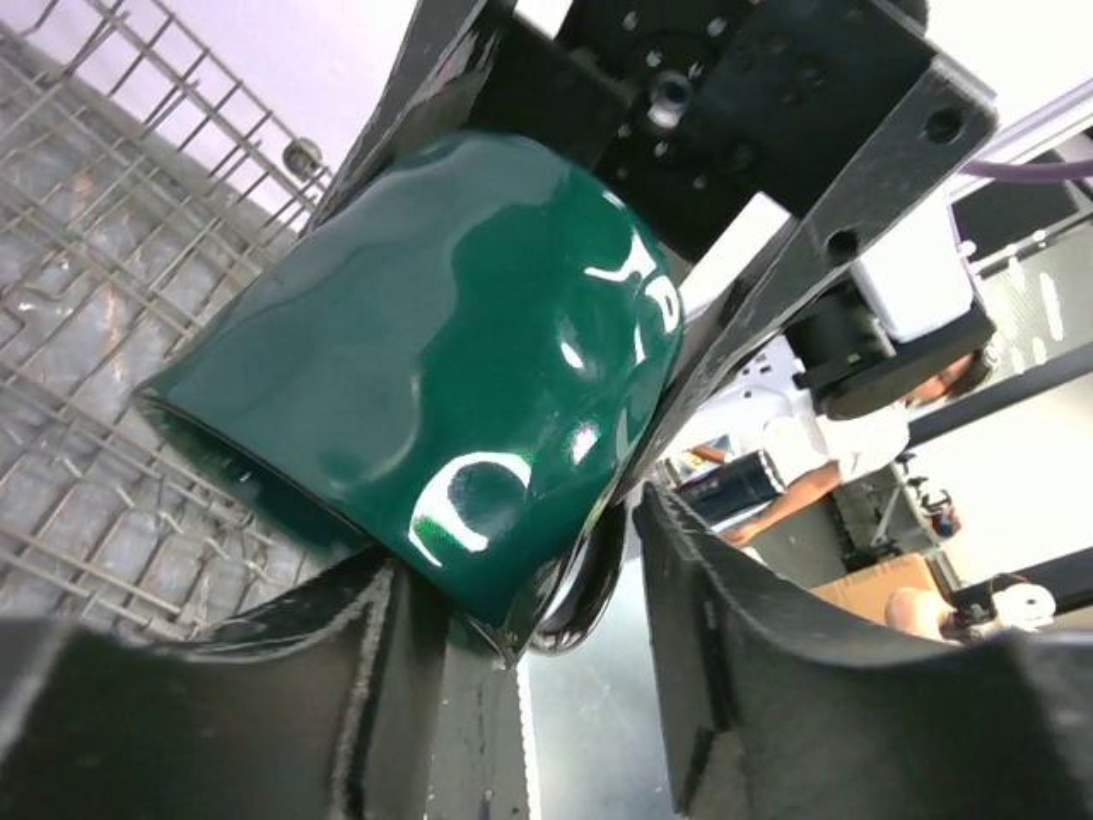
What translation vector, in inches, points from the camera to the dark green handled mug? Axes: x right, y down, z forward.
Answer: (-0.7, -0.2, 4.2)
